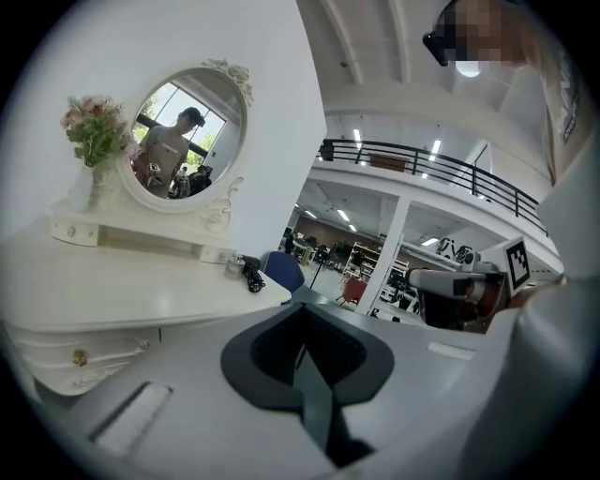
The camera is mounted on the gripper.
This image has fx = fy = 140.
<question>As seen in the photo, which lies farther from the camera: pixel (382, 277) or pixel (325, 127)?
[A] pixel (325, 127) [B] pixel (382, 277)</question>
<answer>B</answer>
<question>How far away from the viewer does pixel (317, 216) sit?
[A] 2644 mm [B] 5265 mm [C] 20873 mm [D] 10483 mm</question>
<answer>B</answer>
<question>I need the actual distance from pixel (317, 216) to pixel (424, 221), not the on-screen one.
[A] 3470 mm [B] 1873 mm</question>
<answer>A</answer>
